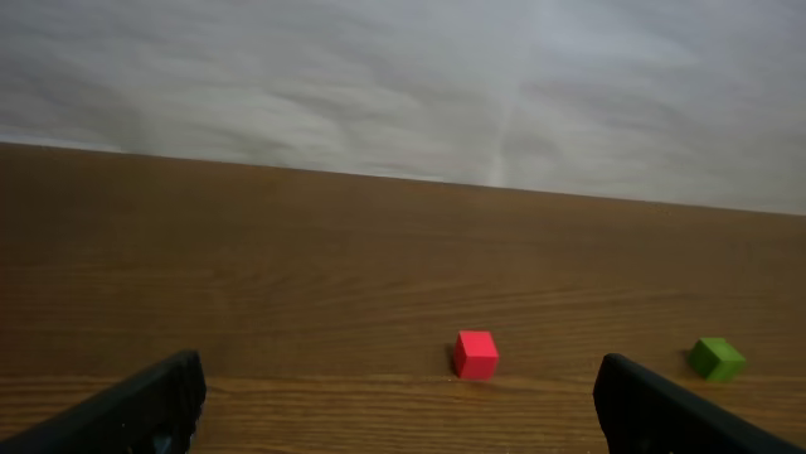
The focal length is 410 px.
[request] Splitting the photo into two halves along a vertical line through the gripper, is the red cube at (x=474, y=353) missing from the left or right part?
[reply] left
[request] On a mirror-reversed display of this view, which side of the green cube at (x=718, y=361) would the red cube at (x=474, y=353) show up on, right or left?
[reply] right
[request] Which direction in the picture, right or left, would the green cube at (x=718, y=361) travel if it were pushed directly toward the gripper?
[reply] left
